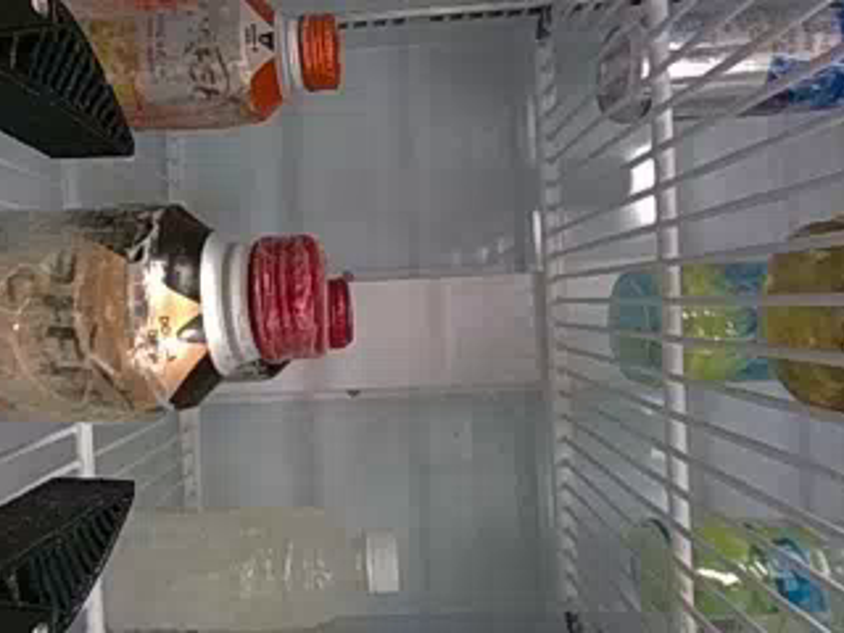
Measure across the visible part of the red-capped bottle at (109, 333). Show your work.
Actual span ≈ 5.9 cm
Opposite edges: (109, 209), (109, 420)
Span in the image = 420 - 209 = 211 px
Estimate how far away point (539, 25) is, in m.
0.416
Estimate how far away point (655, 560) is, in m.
0.283
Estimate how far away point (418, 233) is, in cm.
44.9
